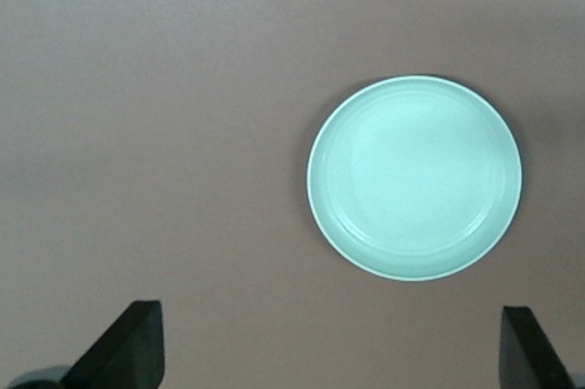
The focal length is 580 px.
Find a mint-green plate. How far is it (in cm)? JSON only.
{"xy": [415, 166], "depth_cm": 55.7}
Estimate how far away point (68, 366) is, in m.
0.603
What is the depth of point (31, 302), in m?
0.589
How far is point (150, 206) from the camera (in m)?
0.570
